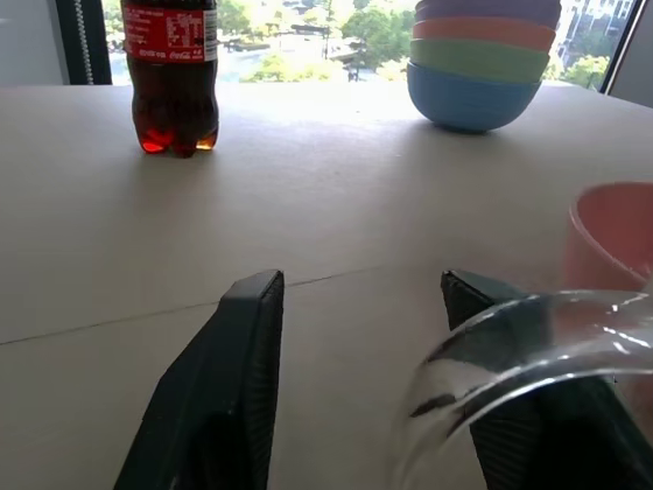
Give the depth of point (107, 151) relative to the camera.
334 mm
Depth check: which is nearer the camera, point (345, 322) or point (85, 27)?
point (345, 322)
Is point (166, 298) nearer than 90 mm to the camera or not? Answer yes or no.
no
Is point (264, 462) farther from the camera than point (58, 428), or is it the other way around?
point (58, 428)
